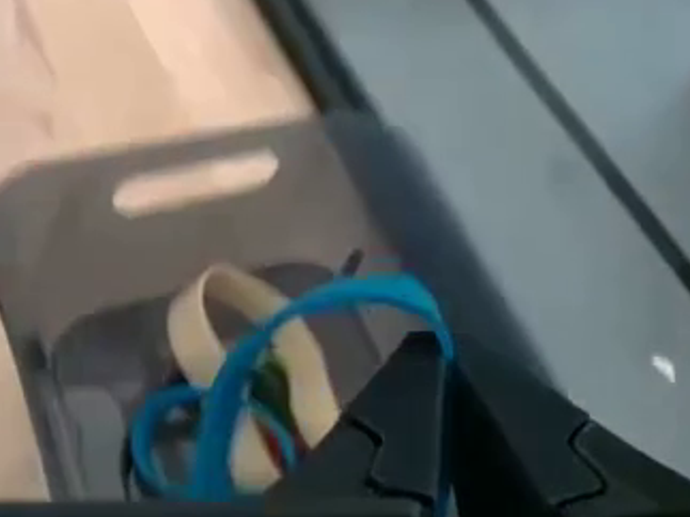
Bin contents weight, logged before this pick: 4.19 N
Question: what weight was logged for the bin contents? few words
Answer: 4.19 N

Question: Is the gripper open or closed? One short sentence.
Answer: The gripper looks closed, with its fingers together.

Question: What's the range from the camera to the bin @ <114, 225>?
Answer: 0.228 metres

Question: Tell me if pixel <539, 362> is farther away than pixel <280, 295>.
Answer: No

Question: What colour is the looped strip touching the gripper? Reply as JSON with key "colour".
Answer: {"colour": "blue"}

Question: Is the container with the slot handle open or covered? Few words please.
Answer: open, no lid on

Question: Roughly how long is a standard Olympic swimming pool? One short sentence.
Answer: An Olympic swimming pool is 50 metres long.

